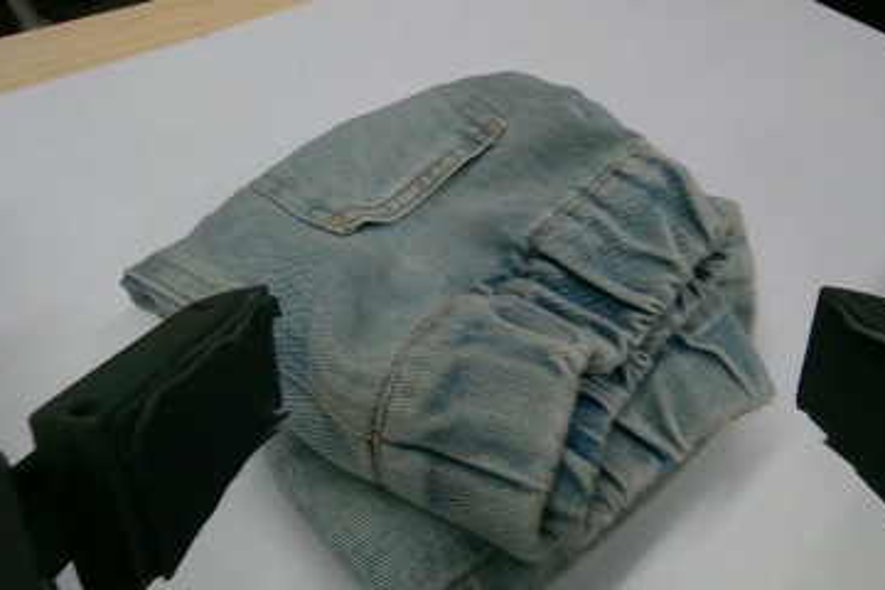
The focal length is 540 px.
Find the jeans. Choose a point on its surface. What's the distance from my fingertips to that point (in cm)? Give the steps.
Where the fingertips would meet: at (546, 304), depth ≈ 11.2 cm
Jeans: at (495, 333), depth ≈ 13.6 cm
Forward = object depth − fingertip depth = 13.6 − 11.2 = 2.4 cm
Right of the fingertips ≈ -1.1 cm
Down from the fingertips ≈ 0.8 cm
Total distance = √(forward² + right² + down²) = √(2.4² + (-1.1)² + 0.8²) = 2.8 cm
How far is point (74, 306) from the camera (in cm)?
20.5
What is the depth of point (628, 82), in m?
0.323
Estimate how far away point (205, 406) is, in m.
0.070
